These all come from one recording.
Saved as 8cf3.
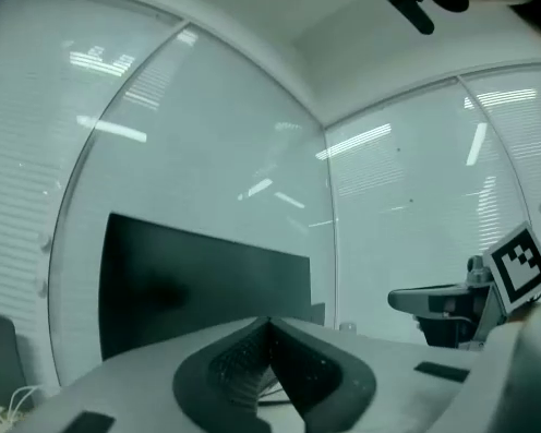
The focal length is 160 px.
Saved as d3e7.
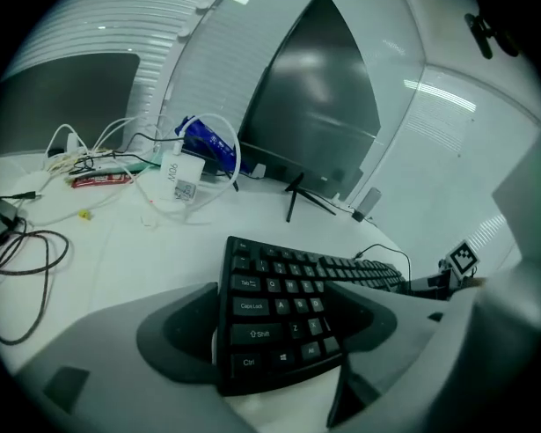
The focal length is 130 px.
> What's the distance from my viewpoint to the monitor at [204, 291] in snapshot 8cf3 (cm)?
The depth is 23.9 centimetres.
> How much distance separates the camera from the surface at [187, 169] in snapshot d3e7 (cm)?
I'd say 13.6 centimetres.
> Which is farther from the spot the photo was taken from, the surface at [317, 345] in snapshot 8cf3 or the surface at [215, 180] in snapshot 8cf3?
The surface at [215, 180] in snapshot 8cf3.
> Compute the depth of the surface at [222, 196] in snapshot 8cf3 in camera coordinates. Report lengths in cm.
54.0 centimetres or so.
